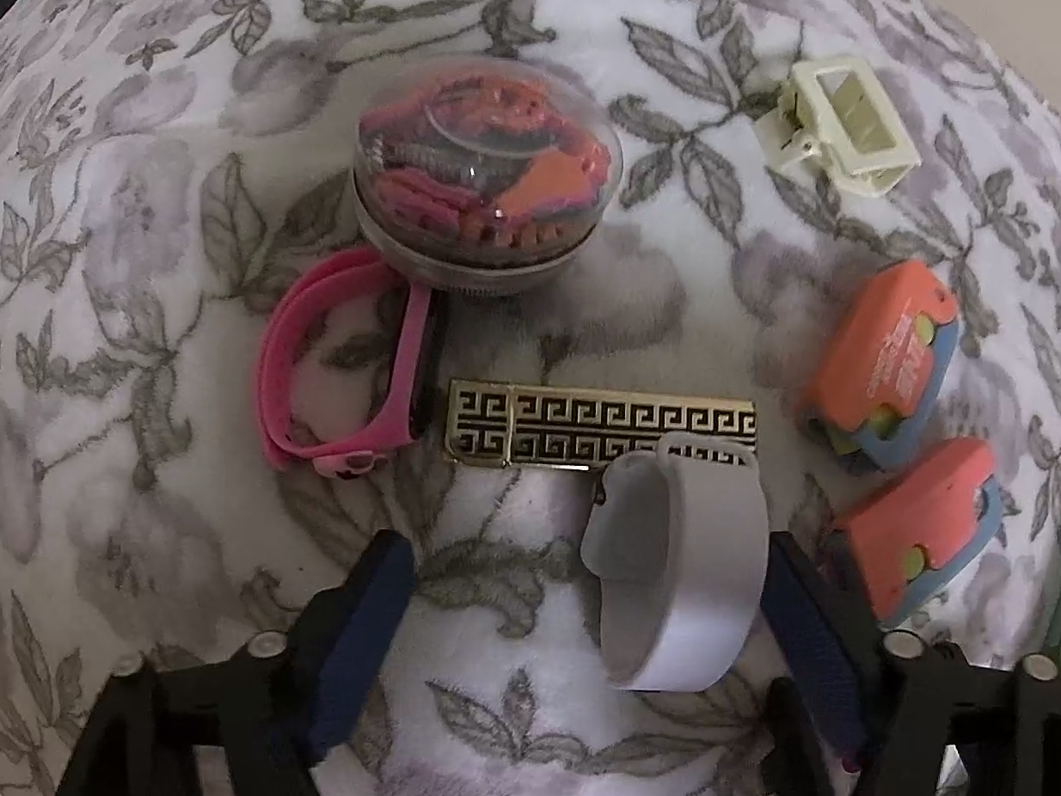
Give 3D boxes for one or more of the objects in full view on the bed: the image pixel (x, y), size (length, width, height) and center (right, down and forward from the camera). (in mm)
1. round clear plastic container: [484, 174]; [65, 63, 41]; [-12, -58, 131] mm
2. orange and blue sharpener: [874, 388]; [69, 42, 20]; [108, -11, 137] mm

